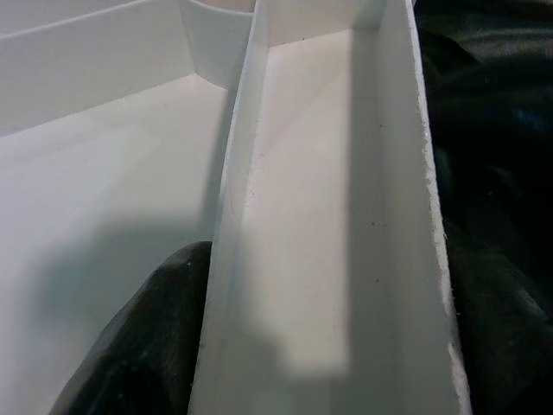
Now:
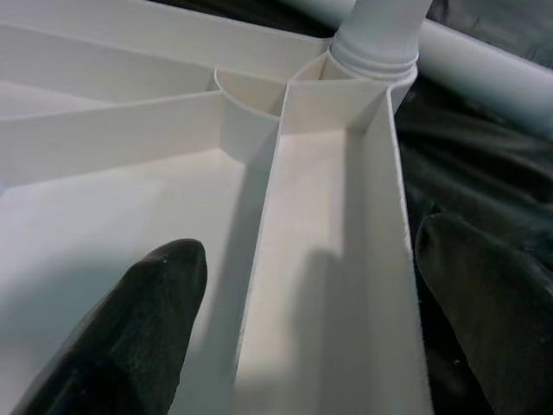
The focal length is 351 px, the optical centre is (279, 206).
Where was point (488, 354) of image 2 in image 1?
on the gripper
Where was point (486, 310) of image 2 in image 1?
on the gripper
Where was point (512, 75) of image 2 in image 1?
out of view
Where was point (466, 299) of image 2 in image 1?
on the gripper
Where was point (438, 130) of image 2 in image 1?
out of view
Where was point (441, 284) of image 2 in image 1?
on the gripper
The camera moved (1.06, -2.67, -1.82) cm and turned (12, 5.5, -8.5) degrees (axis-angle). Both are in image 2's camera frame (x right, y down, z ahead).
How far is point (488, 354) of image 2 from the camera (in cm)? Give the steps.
Match in image 1: it moves with the camera, so can't triangulate
Estimated depth ≈ 7.0 cm
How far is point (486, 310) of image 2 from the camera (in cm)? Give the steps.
Match in image 1: it moves with the camera, so can't triangulate
Estimated depth ≈ 7.2 cm
